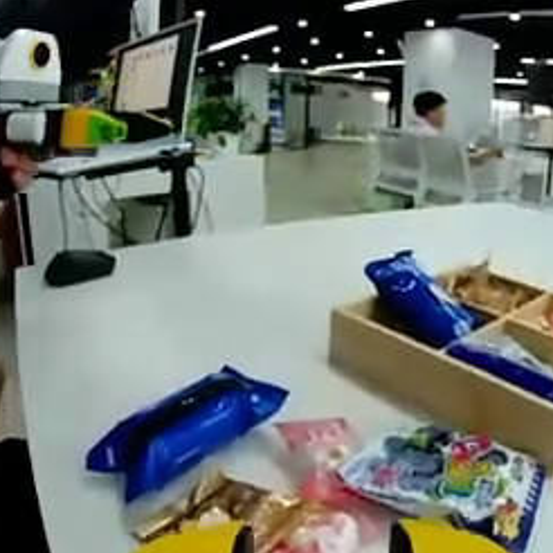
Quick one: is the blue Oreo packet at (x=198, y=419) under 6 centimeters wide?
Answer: Yes.
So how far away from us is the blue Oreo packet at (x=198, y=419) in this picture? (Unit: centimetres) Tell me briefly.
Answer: It's roughly 24.7 centimeters from the lens.
